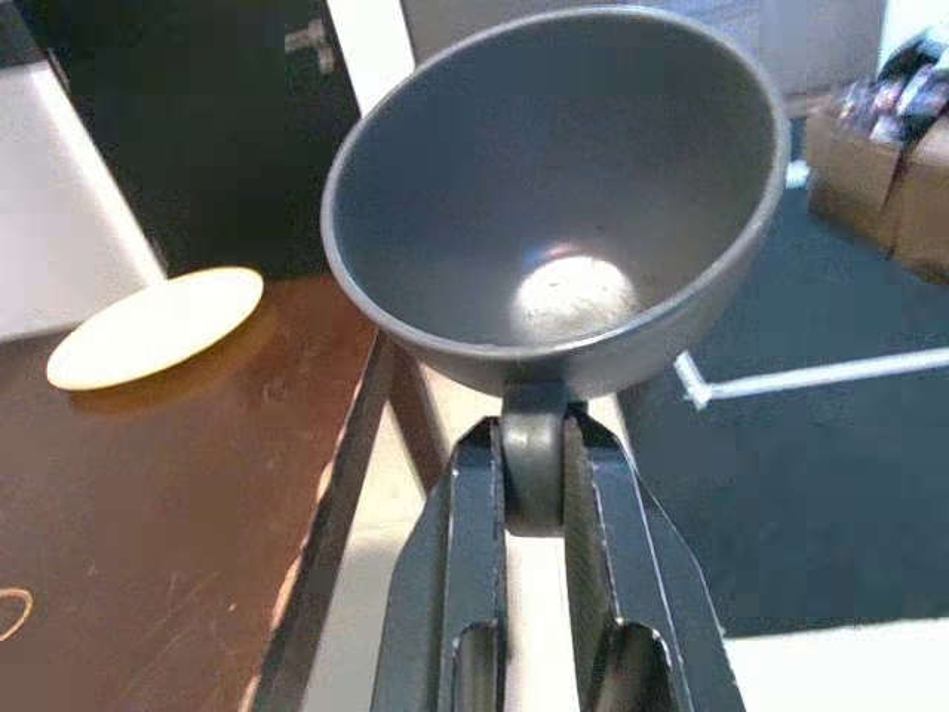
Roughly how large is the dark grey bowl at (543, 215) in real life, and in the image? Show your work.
Actual span: about 8.5 cm
Edges: (410, 349), (723, 36)
Span in the image = sqrt((723 - 410)^2 + (349 - 36)^2) = 443 px
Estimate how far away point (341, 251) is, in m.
0.13
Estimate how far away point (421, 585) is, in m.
0.07
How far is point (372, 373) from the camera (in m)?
0.50
